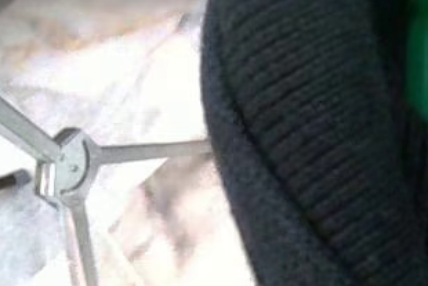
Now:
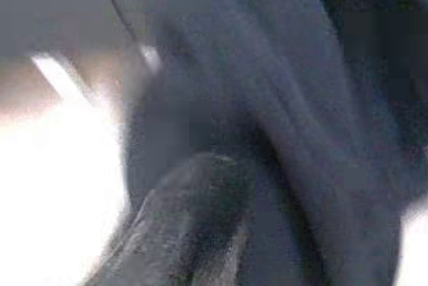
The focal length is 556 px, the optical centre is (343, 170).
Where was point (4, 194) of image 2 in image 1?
[144, 66]
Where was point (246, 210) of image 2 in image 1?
on the gripper
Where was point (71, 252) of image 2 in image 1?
[184, 132]
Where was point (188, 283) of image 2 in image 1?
on the gripper
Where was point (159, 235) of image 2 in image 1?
on the gripper
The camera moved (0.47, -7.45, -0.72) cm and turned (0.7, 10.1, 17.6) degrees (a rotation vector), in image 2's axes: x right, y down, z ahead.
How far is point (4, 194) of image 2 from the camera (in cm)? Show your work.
In image 1: (144, 66)
Lens distortion: small
With the camera's turn undone = (144, 66) rotated by (-0.7, -10.1, -17.6) degrees = (3, 150)
Disparity in y = 150 - 194 = -44 px
Pixels from centre = 150 - 170 = -20 px
Depth = (focal length * move down - pixels from centre * move ahead) / disparity = (556 * (-7.45) - (-20) * (-0.72)) / (-44) = (-4142.2 - 14.4) / (-44) = -4156.6 / (-44) = 94.5 cm
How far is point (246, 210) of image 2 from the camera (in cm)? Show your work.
In image 1: it moves with the camera, so can't triangulate
Depth by eye ~ 9.2 cm
